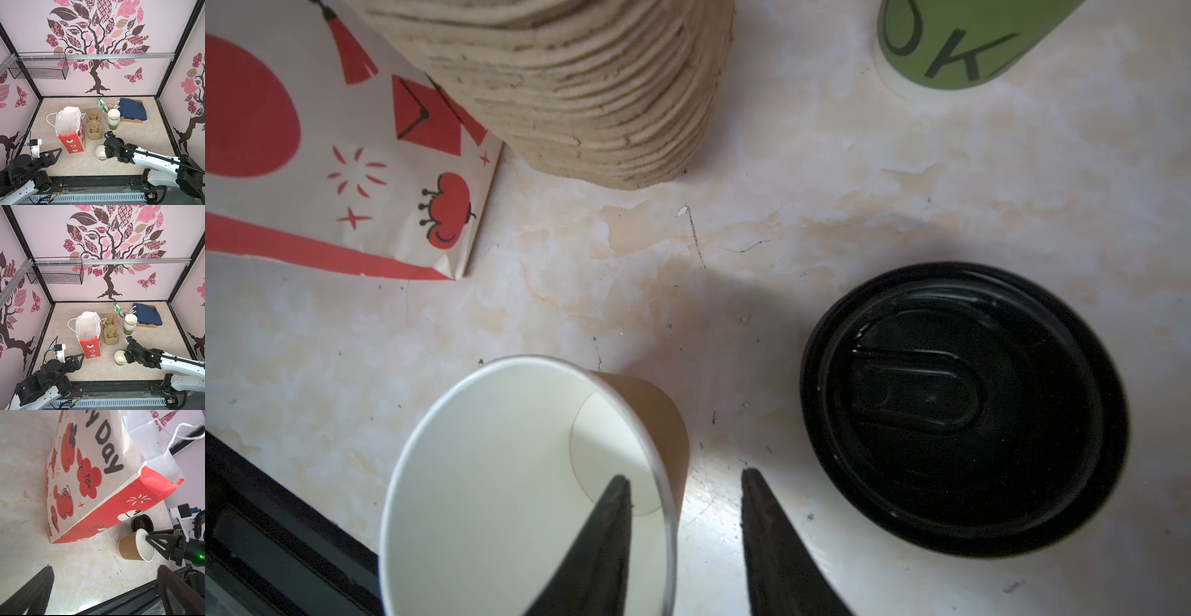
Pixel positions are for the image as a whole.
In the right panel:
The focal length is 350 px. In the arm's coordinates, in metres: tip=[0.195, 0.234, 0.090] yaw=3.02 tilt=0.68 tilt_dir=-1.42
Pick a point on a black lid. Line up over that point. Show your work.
Black lid: at (962, 410)
Spot straight below the gripper: (722, 437)
Gap right in the image ≈ 0.099 m
Gap up in the image ≈ 0.016 m
Image right, in the arm's axes = (cos(yaw), sin(yaw)) = (cos(3.02), sin(3.02)) = (-0.993, 0.121)
Image up, in the arm's axes = (-sin(yaw), cos(yaw)) = (-0.121, -0.993)
Move = gap right × image right + gap up × image up = 0.099 × (-0.993, 0.121) + 0.016 × (-0.121, -0.993) = (-0.100, -0.004) m
Goal = tip + move = (0.195, 0.234) + (-0.100, -0.004) = (0.095, 0.230) m
Distance to move = √((-0.100)² + (-0.004)²) = 0.100 m
Already lined up (within 0.02 m)? 0.100 ≥ 0.02, so no
